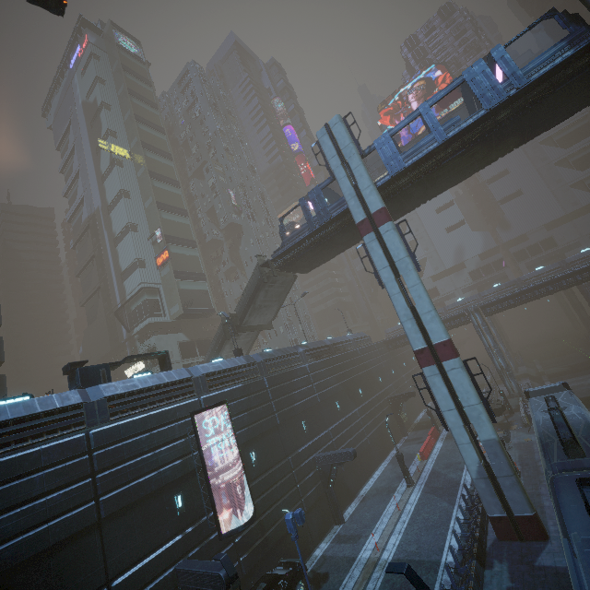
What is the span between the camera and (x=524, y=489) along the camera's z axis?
48.2 ft

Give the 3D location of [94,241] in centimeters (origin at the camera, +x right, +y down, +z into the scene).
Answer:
(-3384, -910, 4978)

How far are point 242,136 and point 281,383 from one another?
232ft

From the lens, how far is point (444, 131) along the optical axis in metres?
18.1

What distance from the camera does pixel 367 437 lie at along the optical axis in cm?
3073

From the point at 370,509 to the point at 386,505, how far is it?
1.33 m

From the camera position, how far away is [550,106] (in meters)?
16.6

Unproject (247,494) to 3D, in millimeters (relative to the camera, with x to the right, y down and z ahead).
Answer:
(-2884, 12125, 17922)

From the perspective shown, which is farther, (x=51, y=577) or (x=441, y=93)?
(x=441, y=93)

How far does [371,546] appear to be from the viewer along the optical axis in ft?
60.3

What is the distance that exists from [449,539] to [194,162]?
72.1 meters

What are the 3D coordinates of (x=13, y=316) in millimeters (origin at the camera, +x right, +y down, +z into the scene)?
(-69812, 5370, 73125)

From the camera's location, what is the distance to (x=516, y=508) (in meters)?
14.7

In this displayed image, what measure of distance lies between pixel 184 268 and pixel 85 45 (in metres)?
47.9

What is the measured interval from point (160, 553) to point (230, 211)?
5228 centimetres

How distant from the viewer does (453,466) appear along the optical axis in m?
24.8

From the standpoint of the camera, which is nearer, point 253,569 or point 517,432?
point 253,569

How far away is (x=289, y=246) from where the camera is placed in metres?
24.8

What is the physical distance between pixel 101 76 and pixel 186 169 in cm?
2027

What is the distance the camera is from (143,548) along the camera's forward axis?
1326 cm

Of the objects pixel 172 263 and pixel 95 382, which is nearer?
pixel 95 382

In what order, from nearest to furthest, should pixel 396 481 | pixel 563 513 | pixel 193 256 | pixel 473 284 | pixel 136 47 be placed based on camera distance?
pixel 563 513 < pixel 396 481 < pixel 193 256 < pixel 136 47 < pixel 473 284

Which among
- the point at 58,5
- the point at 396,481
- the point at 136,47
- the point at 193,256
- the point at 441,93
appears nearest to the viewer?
the point at 58,5
